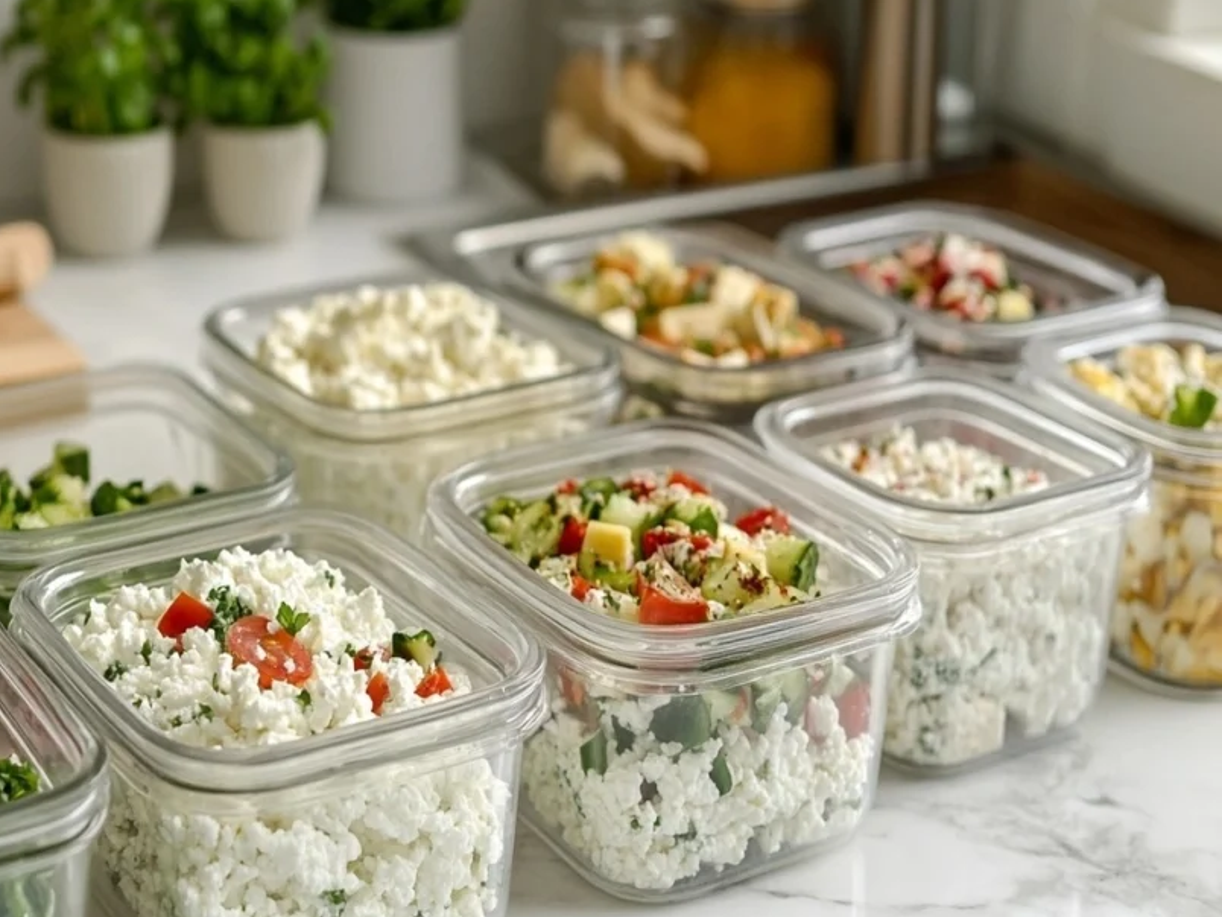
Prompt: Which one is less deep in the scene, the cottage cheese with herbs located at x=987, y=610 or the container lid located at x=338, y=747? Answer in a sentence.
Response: Depth-wise, of the cottage cheese with herbs located at x=987, y=610 and the container lid located at x=338, y=747, the nearer is the container lid.

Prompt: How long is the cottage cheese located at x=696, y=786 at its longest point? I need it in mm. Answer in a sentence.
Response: The longest measurement of the cottage cheese located at x=696, y=786 is around 111 millimeters.

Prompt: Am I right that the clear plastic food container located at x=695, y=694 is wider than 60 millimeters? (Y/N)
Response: Y

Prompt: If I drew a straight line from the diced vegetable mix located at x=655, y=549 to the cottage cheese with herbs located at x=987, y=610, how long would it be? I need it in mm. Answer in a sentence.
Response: The 3D distance between the diced vegetable mix located at x=655, y=549 and the cottage cheese with herbs located at x=987, y=610 comes to 117 millimeters.

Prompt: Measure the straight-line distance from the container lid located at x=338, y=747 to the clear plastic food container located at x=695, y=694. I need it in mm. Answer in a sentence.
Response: The distance of the container lid located at x=338, y=747 from the clear plastic food container located at x=695, y=694 is about 127 millimeters.

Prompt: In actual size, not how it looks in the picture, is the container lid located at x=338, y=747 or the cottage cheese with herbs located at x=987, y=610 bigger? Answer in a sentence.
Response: Of the two objects, the container lid located at x=338, y=747 and the cottage cheese with herbs located at x=987, y=610, the larger is the container lid.

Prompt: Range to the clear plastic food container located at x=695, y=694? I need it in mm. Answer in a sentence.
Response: Seen from the camera, the clear plastic food container located at x=695, y=694 lies at a depth of 999 millimeters.

